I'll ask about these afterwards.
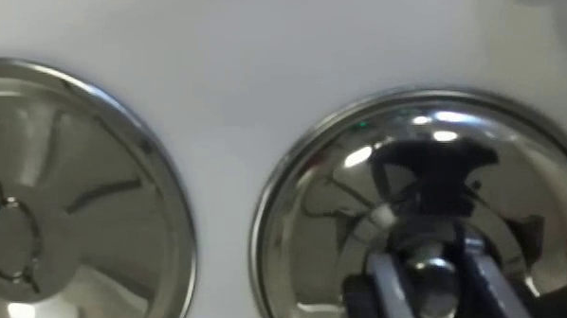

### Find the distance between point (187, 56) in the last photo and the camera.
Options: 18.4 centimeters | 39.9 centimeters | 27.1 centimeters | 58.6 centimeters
18.4 centimeters

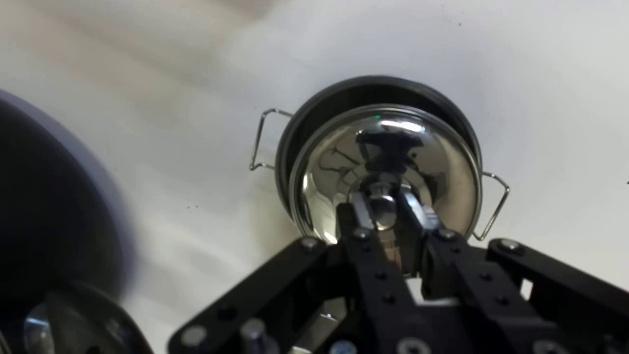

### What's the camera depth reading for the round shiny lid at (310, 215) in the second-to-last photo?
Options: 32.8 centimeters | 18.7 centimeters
18.7 centimeters

